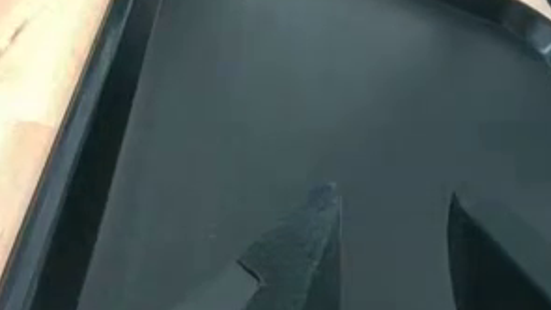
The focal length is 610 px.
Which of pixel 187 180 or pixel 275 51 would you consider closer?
pixel 187 180

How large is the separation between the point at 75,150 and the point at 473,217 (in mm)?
171

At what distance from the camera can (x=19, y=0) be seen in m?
0.297

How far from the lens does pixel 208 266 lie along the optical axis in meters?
0.232

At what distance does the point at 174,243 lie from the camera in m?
0.234

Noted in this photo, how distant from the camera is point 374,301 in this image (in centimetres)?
24.9

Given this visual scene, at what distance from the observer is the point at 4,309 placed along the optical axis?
7.19 inches

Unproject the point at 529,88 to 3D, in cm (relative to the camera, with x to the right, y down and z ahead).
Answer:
(19.0, -4.9, 43.1)

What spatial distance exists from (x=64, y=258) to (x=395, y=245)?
140 millimetres

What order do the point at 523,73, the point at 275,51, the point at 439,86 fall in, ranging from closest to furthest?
the point at 275,51
the point at 439,86
the point at 523,73

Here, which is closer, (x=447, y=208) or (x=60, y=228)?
(x=60, y=228)

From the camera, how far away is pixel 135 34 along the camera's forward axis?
298 mm

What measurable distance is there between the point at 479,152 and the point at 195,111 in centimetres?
17.2

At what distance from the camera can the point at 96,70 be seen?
0.849ft

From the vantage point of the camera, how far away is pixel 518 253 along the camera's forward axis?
0.075 meters

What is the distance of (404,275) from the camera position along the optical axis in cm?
26.4

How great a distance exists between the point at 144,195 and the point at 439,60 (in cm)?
24.9

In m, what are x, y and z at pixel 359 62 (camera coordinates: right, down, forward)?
(0.053, -0.057, 0.370)

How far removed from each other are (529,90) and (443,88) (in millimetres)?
88

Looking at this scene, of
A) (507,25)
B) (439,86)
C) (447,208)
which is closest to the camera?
(447,208)

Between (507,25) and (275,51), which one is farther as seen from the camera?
(507,25)

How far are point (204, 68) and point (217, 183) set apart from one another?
0.076m

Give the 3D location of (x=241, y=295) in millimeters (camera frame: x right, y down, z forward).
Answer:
(-3, 15, 68)
